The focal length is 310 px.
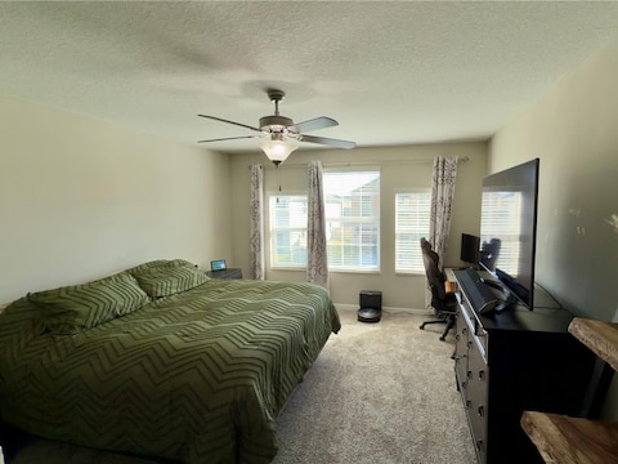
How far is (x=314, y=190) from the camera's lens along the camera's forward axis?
14.6ft

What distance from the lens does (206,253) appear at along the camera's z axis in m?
4.60

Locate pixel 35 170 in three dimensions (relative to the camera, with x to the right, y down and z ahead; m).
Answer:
(-2.13, -0.48, 2.68)

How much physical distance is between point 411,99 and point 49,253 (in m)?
3.19

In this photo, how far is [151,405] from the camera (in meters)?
1.74

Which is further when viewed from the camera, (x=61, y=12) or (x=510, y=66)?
(x=510, y=66)

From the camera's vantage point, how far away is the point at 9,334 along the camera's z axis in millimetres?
2239

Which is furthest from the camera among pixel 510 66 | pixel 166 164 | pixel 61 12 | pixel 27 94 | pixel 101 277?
pixel 166 164

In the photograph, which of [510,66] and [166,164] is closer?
[510,66]

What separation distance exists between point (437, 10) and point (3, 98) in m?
3.01

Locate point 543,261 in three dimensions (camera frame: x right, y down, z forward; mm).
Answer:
(1713, 211, 2054)

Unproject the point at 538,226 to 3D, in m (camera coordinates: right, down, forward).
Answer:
(1.73, -0.04, 2.13)

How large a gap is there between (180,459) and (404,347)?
7.46 feet

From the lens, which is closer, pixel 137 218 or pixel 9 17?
pixel 9 17

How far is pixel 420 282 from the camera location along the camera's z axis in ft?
13.8

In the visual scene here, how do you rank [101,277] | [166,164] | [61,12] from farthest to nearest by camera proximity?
[166,164] → [101,277] → [61,12]

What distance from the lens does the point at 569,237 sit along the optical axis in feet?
5.56

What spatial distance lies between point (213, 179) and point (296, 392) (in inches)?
128

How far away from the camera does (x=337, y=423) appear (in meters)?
2.16

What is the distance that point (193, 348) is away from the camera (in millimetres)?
1883

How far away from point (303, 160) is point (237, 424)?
3590mm

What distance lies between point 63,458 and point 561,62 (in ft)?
12.4

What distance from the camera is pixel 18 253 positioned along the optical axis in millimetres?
2580
